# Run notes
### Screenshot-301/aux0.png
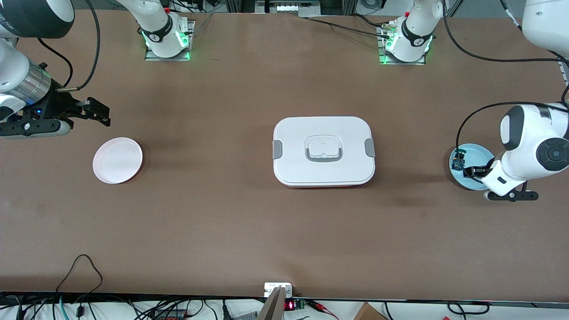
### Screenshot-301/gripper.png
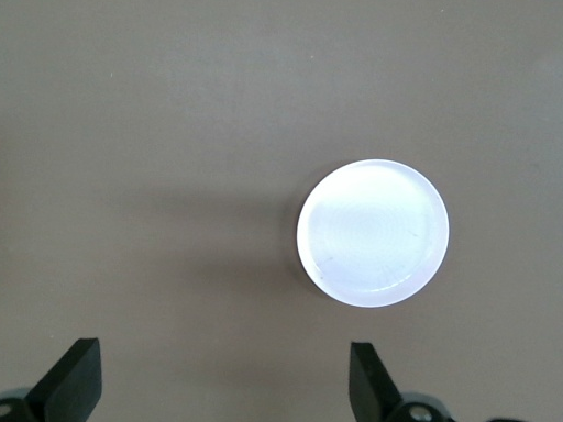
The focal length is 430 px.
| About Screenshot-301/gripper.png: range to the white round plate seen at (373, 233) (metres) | 0.536 |
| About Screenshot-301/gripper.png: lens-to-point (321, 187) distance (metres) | 0.516 |
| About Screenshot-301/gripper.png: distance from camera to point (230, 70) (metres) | 0.497 |
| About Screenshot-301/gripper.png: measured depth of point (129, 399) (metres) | 0.565 |
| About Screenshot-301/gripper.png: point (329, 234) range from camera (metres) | 0.532 |
